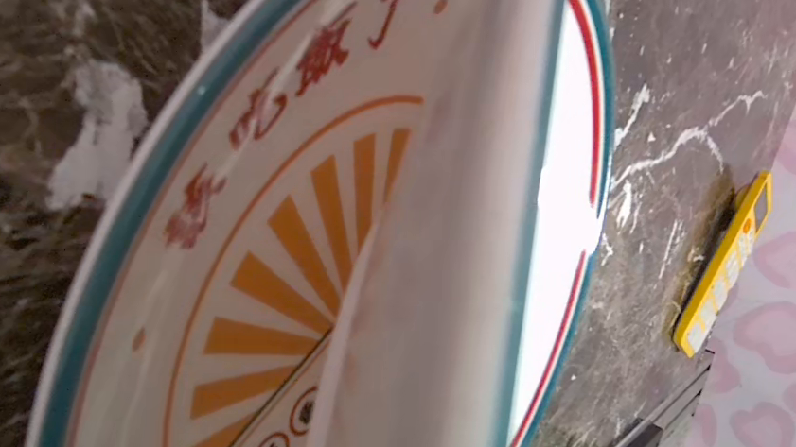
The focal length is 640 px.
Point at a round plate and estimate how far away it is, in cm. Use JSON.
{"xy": [173, 406], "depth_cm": 11.8}
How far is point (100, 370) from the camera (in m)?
0.089
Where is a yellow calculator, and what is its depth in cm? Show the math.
Position in the image: (754, 205)
Edges: (682, 350), (771, 176)
Size in pixels = sqrt((771 - 682)**2 + (350 - 176)**2) = 195 px
Actual size ~ 14.6 cm
Distance from the camera = focal length * actual size / size in pixels = 640 * 14.6 / 195 = 47.9 cm
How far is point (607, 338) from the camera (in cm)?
36.2
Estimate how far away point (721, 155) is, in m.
0.433
